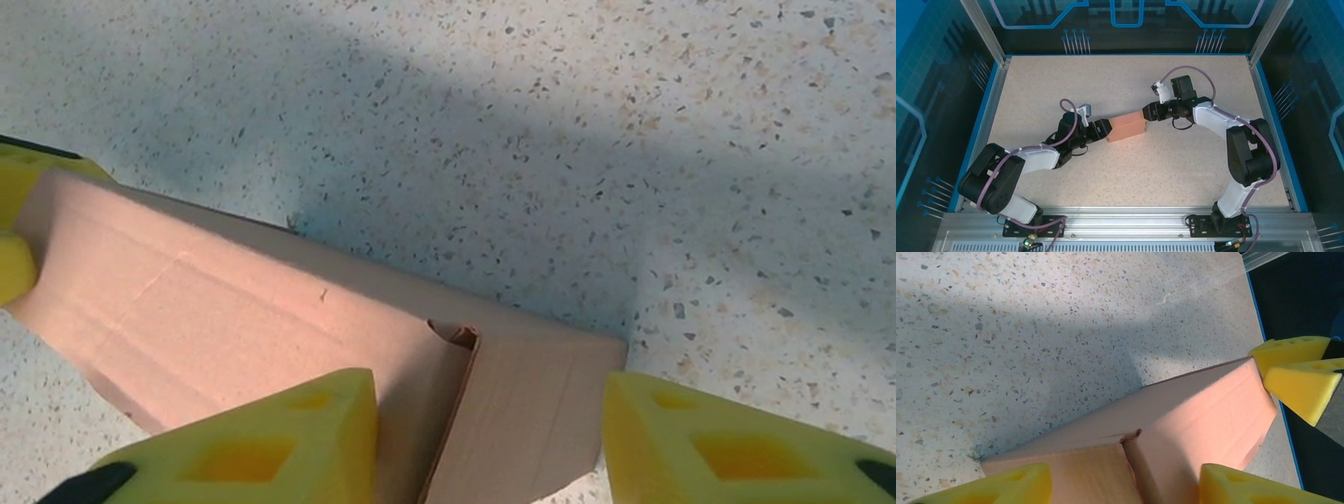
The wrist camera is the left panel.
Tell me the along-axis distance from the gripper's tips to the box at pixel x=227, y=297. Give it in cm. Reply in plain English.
Counting only the direction the gripper points, the box at pixel x=227, y=297 is ahead of the jaw tips by 2.7 cm.
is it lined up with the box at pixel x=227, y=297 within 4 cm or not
No
